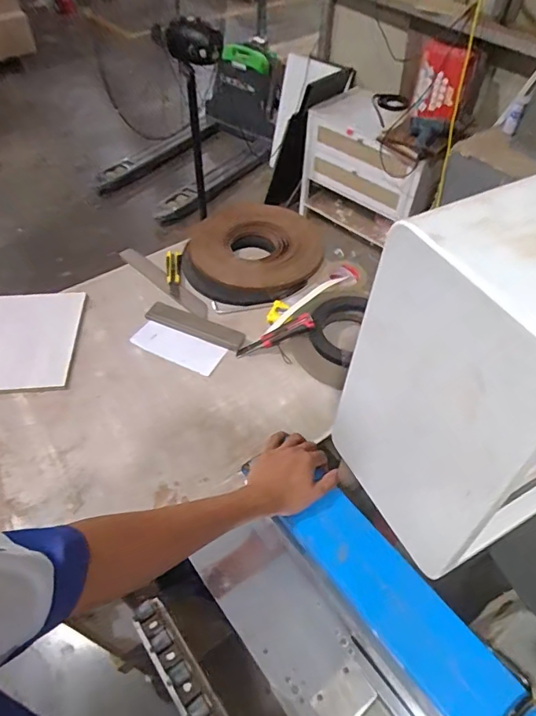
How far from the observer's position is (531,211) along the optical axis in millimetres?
339

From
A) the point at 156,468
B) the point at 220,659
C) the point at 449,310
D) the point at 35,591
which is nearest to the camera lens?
the point at 449,310

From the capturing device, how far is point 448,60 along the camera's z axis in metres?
2.024

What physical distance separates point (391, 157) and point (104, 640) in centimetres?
236.3

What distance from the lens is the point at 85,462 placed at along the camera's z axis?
2.855 feet

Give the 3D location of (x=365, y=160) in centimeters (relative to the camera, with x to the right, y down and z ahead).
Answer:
(50.9, -102.5, 244.2)

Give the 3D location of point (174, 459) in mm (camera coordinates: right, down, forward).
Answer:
(-178, 193, 898)

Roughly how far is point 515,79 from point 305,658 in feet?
8.463

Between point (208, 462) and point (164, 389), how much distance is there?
193 millimetres

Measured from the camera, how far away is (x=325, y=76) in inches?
96.89

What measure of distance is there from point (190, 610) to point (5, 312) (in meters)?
0.904

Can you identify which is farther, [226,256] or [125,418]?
[226,256]

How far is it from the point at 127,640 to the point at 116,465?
0.573 m

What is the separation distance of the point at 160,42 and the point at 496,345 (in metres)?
2.600

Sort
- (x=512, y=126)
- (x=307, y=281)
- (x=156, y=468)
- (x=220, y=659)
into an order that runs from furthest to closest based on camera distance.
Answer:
(x=512, y=126)
(x=220, y=659)
(x=307, y=281)
(x=156, y=468)

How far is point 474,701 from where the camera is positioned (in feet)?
1.902

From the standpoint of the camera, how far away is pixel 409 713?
64.2cm

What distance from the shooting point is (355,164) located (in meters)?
2.504

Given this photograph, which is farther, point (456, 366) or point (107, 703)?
point (107, 703)

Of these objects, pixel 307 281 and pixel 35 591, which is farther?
pixel 307 281

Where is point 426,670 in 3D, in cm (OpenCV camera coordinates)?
(20.7, 40.9, 61.4)

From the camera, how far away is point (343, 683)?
0.657 metres

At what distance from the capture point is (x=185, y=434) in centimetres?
93.3
